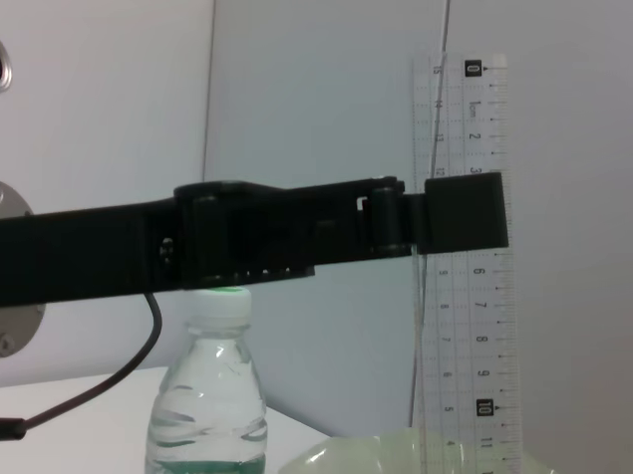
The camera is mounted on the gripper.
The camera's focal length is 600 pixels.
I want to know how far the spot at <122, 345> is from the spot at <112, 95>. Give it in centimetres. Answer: 31.7 cm
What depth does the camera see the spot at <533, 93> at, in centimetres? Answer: 44.9 cm
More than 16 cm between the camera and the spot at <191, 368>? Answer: yes
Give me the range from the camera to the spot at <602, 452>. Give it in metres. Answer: 0.408 m
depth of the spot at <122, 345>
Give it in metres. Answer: 0.793 m
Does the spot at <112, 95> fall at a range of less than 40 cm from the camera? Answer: no
